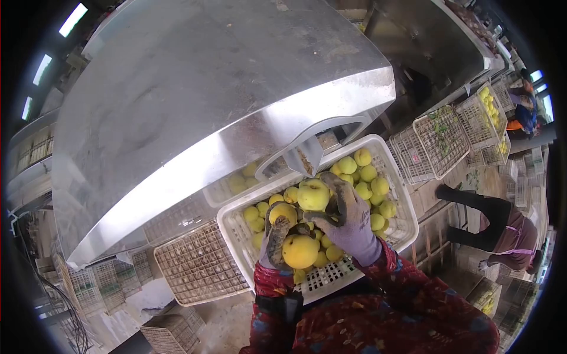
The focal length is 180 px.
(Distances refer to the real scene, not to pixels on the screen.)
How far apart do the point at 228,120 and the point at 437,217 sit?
5.981 ft

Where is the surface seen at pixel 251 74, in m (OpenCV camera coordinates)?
(-0.035, -0.116, 0.164)

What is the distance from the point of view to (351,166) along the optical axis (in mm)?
562

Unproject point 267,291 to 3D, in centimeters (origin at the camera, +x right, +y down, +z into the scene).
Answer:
(-3.3, 20.2, 30.0)

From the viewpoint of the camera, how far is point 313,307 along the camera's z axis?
1.524 feet

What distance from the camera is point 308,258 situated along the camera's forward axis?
293 millimetres

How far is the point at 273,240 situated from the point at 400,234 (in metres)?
0.46

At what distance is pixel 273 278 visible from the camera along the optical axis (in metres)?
0.31

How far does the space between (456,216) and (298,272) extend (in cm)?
180.1

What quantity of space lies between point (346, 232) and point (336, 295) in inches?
14.04

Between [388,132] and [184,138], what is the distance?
47.47 inches

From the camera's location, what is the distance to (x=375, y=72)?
0.551ft

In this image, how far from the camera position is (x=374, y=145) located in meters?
0.50

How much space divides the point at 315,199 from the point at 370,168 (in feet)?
1.26

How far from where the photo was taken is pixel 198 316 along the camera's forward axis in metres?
1.49

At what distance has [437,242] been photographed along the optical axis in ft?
3.93

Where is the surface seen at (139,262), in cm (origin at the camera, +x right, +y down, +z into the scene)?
(-179.6, 95.6, 153.6)

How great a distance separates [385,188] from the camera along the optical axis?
1.690ft
